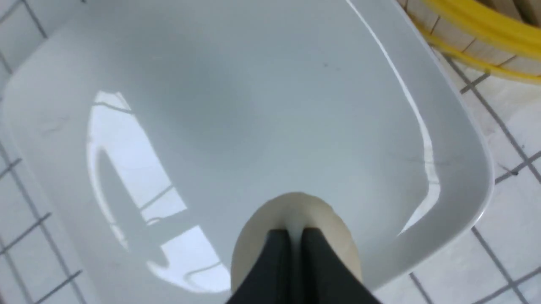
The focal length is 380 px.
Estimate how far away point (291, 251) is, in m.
0.108
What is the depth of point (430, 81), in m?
0.198
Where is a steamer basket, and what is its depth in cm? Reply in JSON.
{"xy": [478, 30], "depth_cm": 14.8}
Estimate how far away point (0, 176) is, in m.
0.283
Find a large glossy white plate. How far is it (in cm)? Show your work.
Pixel: (211, 106)
Endpoints: (20, 152), (489, 152)
Size in pixels = 489 - 20 = 469 px
Physical size ~ 29.9 cm
Distance from the camera = focal length * physical size / size in pixels = 380 * 29.9 / 469 = 24.2 cm
